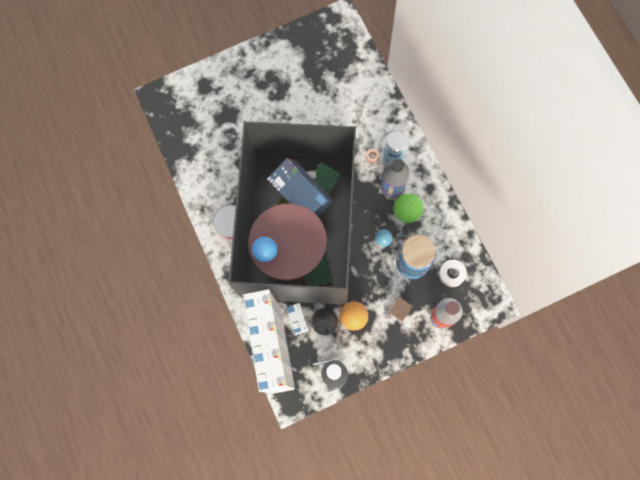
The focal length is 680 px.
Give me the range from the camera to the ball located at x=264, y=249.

Around 1.5 meters

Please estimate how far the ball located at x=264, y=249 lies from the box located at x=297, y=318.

Around 0.2 meters

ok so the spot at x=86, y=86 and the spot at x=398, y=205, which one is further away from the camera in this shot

The spot at x=86, y=86

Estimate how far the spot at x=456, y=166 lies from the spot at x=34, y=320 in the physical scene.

Around 1.7 meters

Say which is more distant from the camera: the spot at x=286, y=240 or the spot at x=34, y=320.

The spot at x=34, y=320

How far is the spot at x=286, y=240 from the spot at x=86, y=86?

Around 1.7 meters

